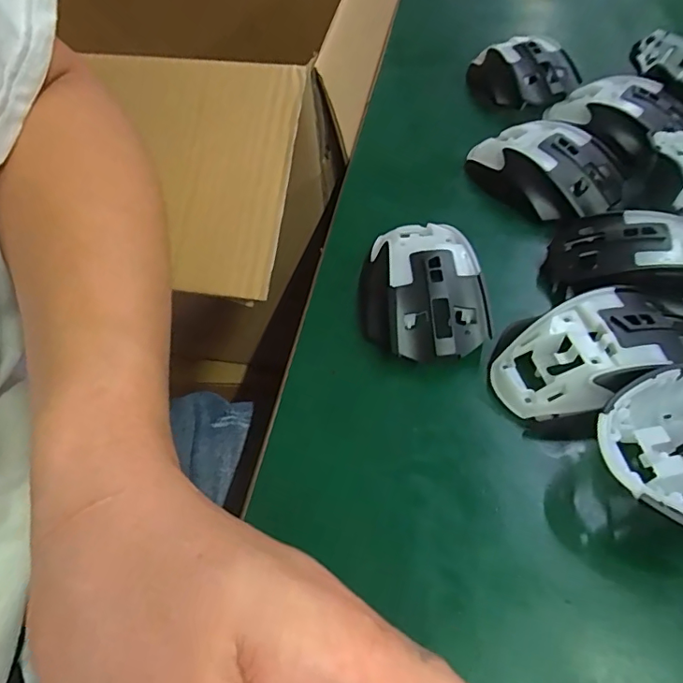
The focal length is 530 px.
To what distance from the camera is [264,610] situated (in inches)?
5.30

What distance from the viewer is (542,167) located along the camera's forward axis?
1.190ft

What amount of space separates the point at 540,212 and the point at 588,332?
124 millimetres

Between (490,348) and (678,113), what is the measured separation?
25.3cm

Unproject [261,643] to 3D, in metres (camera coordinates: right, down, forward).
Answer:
(-0.020, 0.075, 0.131)

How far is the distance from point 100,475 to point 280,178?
0.857 feet

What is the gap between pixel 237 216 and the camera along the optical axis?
0.363 metres

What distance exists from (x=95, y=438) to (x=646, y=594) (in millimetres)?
233

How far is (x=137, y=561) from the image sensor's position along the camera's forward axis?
0.447 feet

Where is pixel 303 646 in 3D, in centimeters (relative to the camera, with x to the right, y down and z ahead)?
(-1.0, 7.7, 13.3)

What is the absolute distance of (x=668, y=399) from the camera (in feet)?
0.842

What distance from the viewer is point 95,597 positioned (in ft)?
0.427

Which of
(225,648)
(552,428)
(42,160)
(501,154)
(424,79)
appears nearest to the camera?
(225,648)

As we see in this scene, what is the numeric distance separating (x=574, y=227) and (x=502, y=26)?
1.102ft

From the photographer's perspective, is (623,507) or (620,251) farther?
(620,251)

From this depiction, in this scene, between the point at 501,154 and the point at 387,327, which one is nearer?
the point at 387,327

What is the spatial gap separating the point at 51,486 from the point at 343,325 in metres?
0.213

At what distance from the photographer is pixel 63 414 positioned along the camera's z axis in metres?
0.168

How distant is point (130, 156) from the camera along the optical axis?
0.868 ft

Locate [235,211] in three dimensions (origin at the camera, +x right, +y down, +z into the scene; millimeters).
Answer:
(-73, -89, 364)

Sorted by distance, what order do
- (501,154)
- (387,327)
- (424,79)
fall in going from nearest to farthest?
(387,327) < (501,154) < (424,79)

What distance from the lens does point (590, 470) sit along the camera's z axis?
264 millimetres
